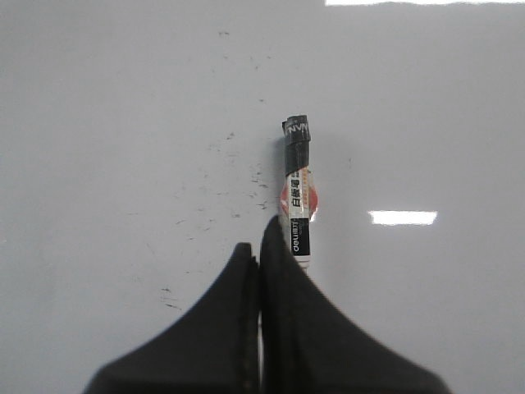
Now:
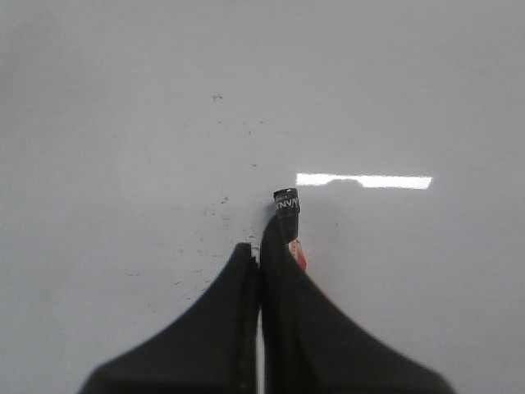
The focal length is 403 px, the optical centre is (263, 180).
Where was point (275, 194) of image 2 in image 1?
[283, 123]
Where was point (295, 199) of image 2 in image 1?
[305, 125]
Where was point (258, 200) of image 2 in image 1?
[266, 135]
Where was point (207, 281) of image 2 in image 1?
[212, 221]
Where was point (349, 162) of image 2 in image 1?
[361, 95]
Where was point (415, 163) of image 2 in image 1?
[430, 95]
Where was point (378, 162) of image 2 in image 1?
[391, 94]
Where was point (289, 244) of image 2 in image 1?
[300, 175]
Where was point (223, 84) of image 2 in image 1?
[229, 19]
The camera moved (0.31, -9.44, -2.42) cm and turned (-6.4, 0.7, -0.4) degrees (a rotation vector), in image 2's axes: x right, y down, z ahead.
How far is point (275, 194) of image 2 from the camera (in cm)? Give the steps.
Match in image 1: (283, 123)
Lens distortion: small
Corrected for the turn = (283, 123) rotated by (6.4, -0.7, 0.4) degrees = (279, 76)
Shift in y = 76 − 194 = -118 px
Pixels from centre = 76 − 180 = -104 px
Depth = (focal length × move down − pixels from centre × move ahead) / shift = (403 × (-9.44) − (-104) × (-2.42)) / (-118) = (-3804.32 − 251.68) / (-118) = -4056 / (-118) = 34.4 cm
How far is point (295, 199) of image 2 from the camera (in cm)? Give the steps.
Match in image 1: (305, 125)
Lens distortion: small
Corrected for the turn = (305, 125) rotated by (6.4, -0.7, 0.4) degrees = (301, 79)
Shift in y = 79 − 199 = -120 px
Pixels from centre = 79 − 180 = -101 px
Depth = (focal length × move down − pixels from centre × move ahead) / shift = (403 × (-9.44) − (-101) × (-2.42)) / (-120) = (-3804.32 − 244.42) / (-120) = -4048.74 / (-120) = 33.7 cm
